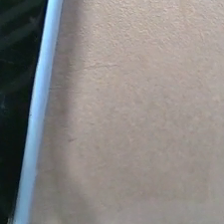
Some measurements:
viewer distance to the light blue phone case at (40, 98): 0.125 metres.
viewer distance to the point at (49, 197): 0.141 metres.
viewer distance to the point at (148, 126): 0.136 metres.
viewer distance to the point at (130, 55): 0.132 metres.
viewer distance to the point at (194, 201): 0.142 metres.
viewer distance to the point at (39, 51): 0.122 metres.
